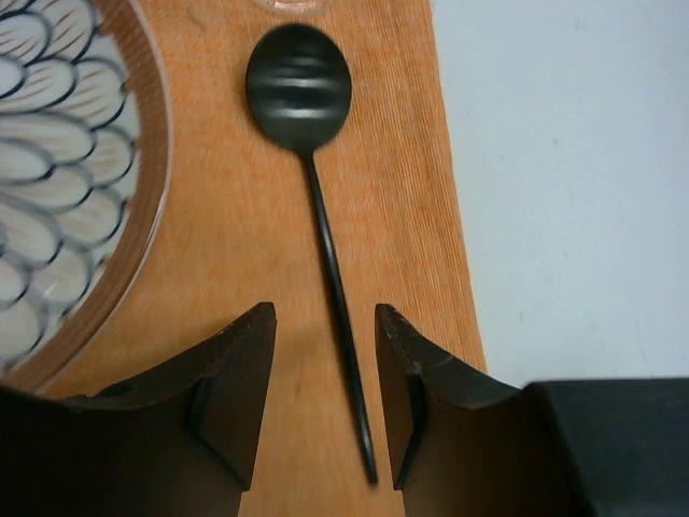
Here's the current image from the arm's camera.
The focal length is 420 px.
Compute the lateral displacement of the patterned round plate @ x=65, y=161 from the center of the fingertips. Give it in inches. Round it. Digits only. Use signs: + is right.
-4
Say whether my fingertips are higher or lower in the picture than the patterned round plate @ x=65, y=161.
lower
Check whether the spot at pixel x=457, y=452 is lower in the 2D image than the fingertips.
yes
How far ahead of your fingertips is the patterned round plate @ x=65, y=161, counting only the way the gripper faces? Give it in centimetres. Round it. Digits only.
4
